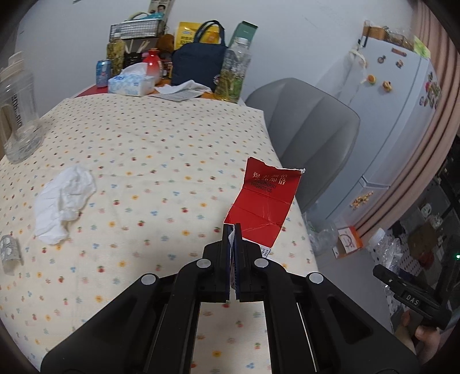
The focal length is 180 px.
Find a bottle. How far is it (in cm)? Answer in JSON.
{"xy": [237, 59], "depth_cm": 45.1}
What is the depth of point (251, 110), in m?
0.521
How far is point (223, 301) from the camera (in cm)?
6.5
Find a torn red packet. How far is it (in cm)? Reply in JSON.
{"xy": [261, 206], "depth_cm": 13.8}
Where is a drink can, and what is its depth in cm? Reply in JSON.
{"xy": [104, 65], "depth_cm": 41.6}
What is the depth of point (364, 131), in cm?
77.2
